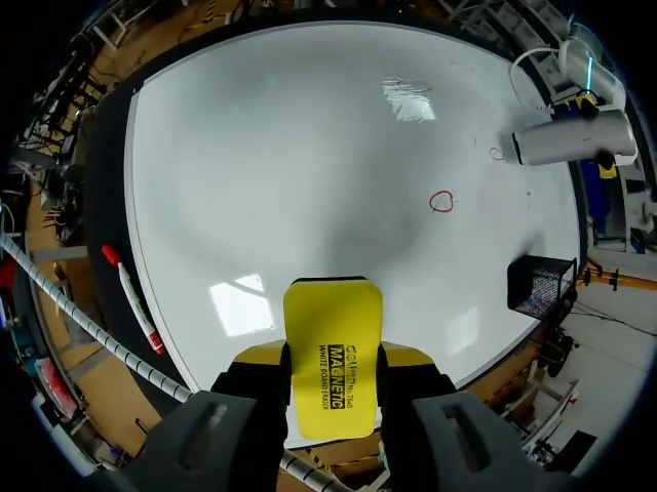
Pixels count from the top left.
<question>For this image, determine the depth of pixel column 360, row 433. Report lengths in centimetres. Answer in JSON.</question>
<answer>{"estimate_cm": 9.0}</answer>
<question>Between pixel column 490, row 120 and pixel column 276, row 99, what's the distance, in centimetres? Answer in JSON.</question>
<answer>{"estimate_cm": 30.7}</answer>
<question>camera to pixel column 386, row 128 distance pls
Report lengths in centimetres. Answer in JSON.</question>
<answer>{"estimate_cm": 20.2}</answer>
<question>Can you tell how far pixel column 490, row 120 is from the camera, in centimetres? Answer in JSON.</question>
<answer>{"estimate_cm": 22.2}</answer>
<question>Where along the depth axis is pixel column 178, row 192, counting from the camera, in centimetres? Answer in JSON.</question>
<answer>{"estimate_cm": 17.8}</answer>
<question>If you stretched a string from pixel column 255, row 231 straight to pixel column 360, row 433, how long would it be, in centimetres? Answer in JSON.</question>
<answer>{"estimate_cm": 18.2}</answer>
